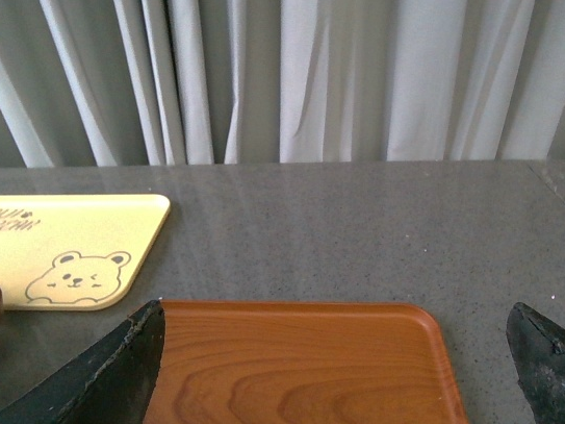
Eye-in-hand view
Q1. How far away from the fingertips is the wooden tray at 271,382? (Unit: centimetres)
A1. 28.6 cm.

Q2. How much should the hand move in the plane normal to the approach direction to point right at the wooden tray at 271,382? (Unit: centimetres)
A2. Left by 3.6 cm / down by 23.2 cm.

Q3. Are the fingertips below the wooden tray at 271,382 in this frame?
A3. No.

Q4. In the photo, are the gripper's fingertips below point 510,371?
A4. No.

